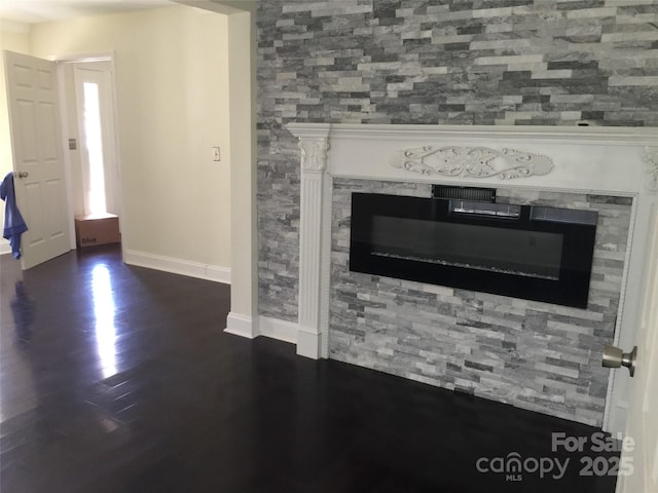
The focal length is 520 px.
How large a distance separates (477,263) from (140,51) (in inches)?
158

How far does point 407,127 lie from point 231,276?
5.64 feet

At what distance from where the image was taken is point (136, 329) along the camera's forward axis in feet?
12.5

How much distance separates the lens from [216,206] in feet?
16.5

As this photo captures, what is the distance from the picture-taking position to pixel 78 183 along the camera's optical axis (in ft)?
21.1

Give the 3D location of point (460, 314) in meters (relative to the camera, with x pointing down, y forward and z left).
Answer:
(0.39, 2.95, -0.74)

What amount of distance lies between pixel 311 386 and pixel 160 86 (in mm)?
3476

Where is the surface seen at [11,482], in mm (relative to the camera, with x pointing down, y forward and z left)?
(966, 2125, 1299)

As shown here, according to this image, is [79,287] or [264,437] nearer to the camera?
[264,437]

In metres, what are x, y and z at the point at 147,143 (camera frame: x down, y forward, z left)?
(-1.05, 5.29, 1.85)

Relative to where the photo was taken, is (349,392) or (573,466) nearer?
(573,466)

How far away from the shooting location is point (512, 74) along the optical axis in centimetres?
264

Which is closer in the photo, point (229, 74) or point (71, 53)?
point (229, 74)

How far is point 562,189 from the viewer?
8.36 ft

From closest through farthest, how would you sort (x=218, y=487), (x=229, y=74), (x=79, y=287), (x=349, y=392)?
1. (x=218, y=487)
2. (x=349, y=392)
3. (x=229, y=74)
4. (x=79, y=287)

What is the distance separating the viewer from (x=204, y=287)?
16.1 ft

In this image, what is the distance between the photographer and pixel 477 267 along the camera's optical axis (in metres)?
2.88

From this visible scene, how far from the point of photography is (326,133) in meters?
3.12

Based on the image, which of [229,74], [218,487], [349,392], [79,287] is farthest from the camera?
[79,287]

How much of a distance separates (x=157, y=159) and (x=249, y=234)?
2.17m

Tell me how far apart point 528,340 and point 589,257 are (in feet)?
1.76

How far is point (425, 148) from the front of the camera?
286 centimetres

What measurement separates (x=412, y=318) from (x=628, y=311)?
3.69 ft
